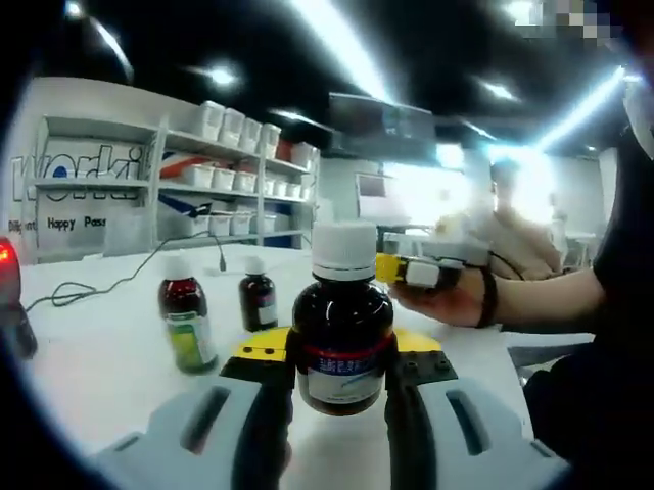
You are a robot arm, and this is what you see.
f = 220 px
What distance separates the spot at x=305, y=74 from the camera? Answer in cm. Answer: 259.5 centimetres
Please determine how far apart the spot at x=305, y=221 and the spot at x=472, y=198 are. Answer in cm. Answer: 340.5 centimetres
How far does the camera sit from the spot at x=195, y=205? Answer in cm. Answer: 227.1 centimetres
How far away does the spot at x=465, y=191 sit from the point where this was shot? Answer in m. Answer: 3.660 metres
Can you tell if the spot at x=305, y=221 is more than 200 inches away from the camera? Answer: no
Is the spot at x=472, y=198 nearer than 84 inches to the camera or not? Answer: no
